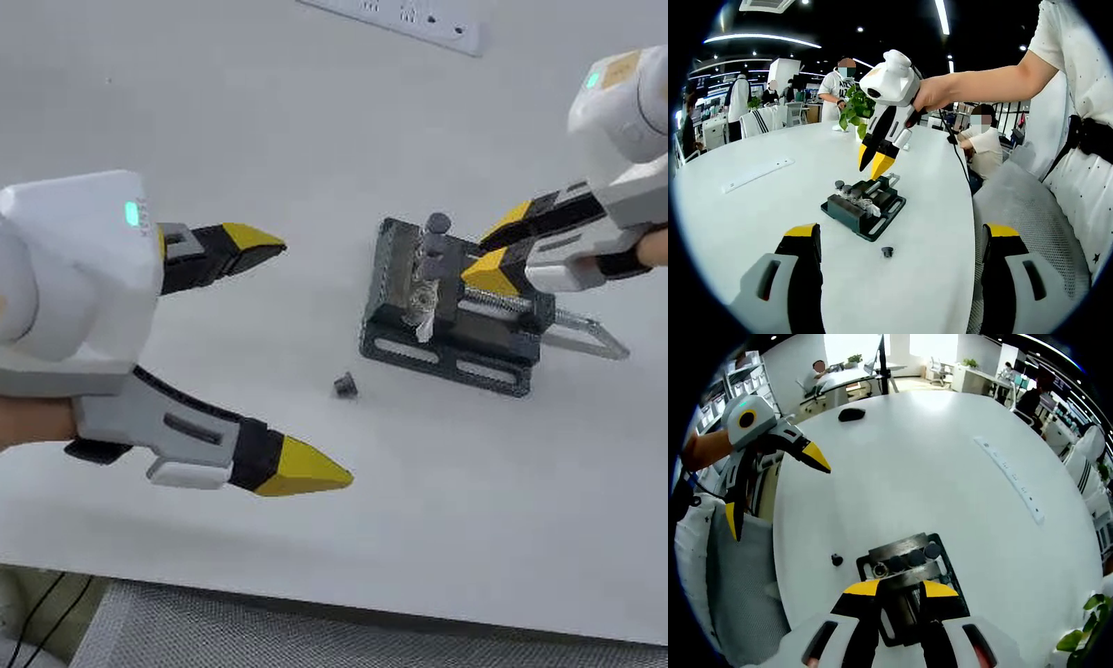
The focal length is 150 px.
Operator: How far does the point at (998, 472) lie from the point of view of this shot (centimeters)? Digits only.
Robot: 30.2
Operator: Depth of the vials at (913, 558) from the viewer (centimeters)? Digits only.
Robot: 15.9
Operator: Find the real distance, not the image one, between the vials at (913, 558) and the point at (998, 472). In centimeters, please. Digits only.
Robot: 31.6
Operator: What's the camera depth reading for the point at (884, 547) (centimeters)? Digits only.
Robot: 18.6
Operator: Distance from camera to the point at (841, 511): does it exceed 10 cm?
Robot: yes
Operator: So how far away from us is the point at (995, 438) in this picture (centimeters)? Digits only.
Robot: 37.2
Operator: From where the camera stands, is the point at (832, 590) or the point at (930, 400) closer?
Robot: point at (832, 590)
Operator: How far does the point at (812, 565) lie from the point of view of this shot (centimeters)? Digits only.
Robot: 21.3
